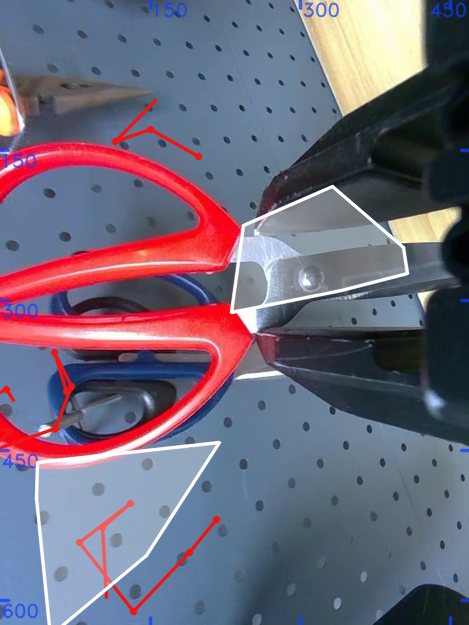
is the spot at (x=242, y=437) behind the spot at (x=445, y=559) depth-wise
nope
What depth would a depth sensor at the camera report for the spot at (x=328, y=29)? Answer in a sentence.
Seen from the camera, the spot at (x=328, y=29) lies at a depth of 0.321 m.
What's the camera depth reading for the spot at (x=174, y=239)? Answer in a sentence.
The spot at (x=174, y=239) appears at a camera distance of 0.100 m.
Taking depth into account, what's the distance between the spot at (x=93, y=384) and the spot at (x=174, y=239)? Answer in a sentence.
distance from the spot at (x=93, y=384) to the spot at (x=174, y=239) is roughly 0.090 m
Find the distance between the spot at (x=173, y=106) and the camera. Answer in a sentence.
The depth of the spot at (x=173, y=106) is 0.247 m.
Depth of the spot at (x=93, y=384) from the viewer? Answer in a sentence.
The range from the camera to the spot at (x=93, y=384) is 0.162 m.
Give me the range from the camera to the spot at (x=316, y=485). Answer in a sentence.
The spot at (x=316, y=485) sits 0.234 m from the camera.
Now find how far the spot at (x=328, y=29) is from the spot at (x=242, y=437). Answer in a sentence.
The Euclidean distance from the spot at (x=242, y=437) to the spot at (x=328, y=29) measures 0.334 m.
